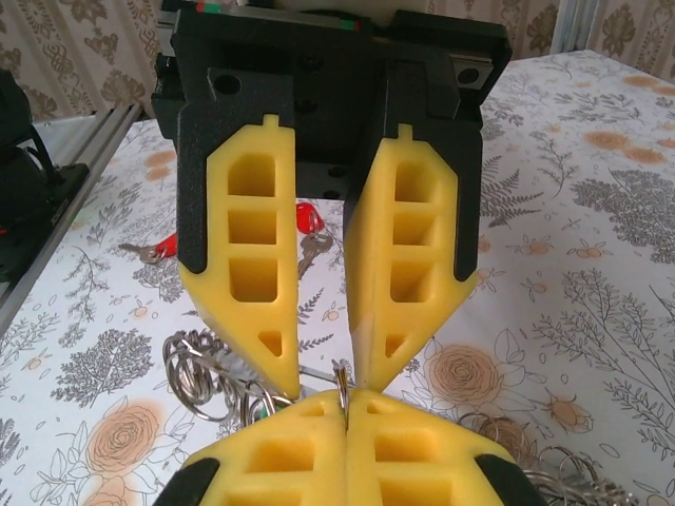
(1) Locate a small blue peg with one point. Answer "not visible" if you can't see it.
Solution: not visible
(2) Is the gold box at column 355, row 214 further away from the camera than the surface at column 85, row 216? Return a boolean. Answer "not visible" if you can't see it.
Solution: not visible
